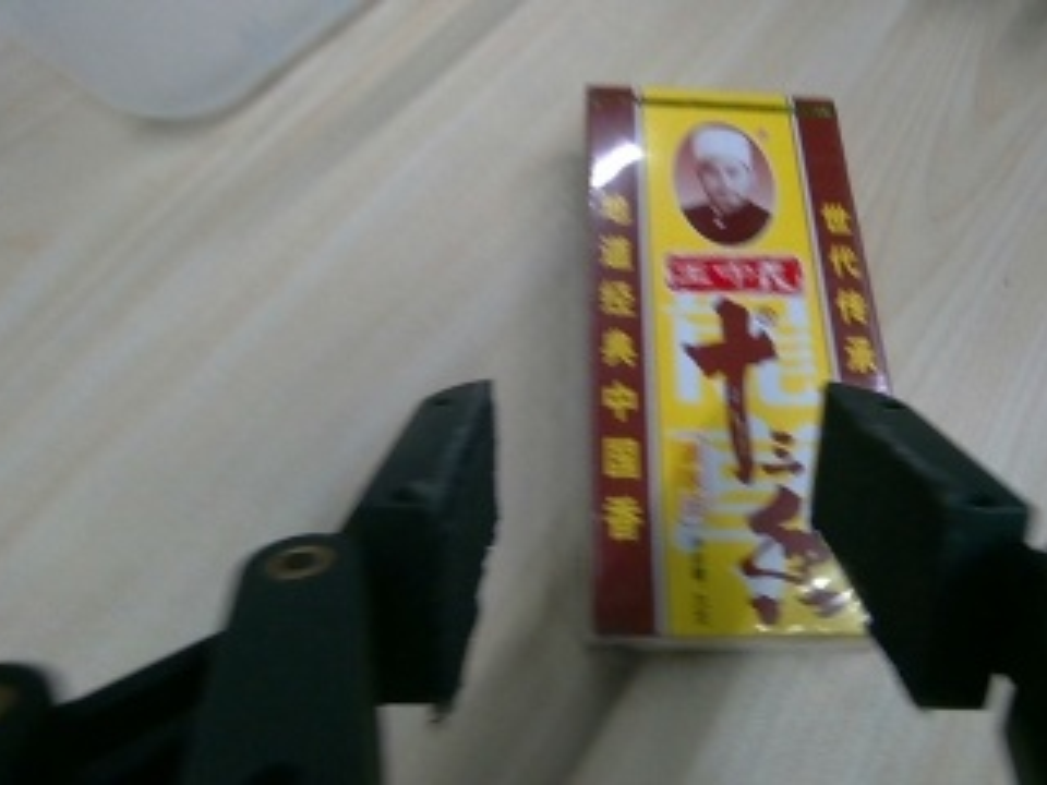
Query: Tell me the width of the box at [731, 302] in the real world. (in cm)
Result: 5.8 cm.
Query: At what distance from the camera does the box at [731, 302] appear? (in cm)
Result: 14.3 cm.
